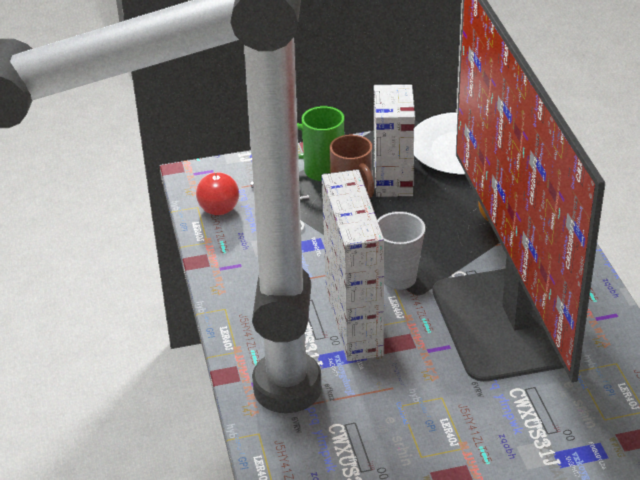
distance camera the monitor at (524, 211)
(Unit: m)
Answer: 1.71 metres.
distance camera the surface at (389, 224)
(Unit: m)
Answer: 1.96 metres.
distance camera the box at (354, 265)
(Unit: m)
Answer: 1.74 metres.
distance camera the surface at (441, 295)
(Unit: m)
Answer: 1.94 metres.
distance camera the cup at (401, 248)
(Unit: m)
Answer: 1.90 metres.
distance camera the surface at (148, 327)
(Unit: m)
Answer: 3.01 metres.
